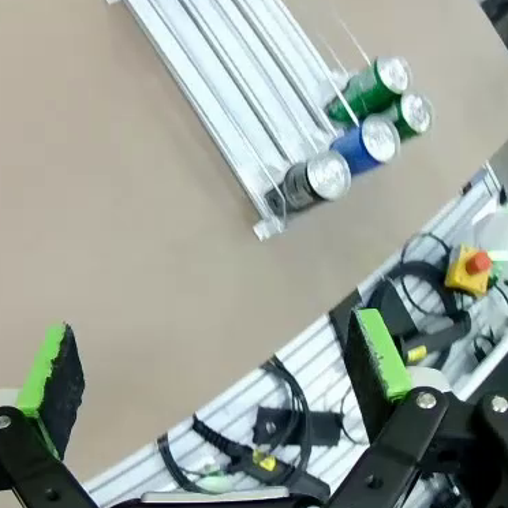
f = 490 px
<question>Sweeping your eyes across from the left edge, would the Pepsi can at column 372, row 145 be seen after or before the midpoint?</question>
<answer>after</answer>
<question>If the green can at column 411, row 112 were dragged vertically to the bottom of the photo, would the bottom-left quarter contain it?</question>
<answer>no</answer>
